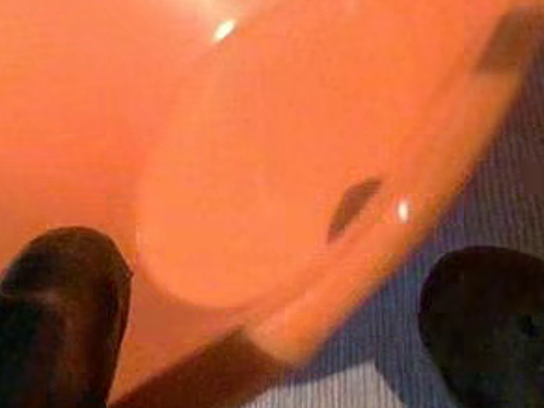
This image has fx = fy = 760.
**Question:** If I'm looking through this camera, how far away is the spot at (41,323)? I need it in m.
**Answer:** Close to 0.073 m.

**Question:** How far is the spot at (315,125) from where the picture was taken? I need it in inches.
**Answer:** Close to 6.8 in.

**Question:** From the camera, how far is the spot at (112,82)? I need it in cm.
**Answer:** It's about 21.5 cm away.

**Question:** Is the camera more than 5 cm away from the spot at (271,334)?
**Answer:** yes

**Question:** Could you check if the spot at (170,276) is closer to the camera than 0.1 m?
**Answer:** no

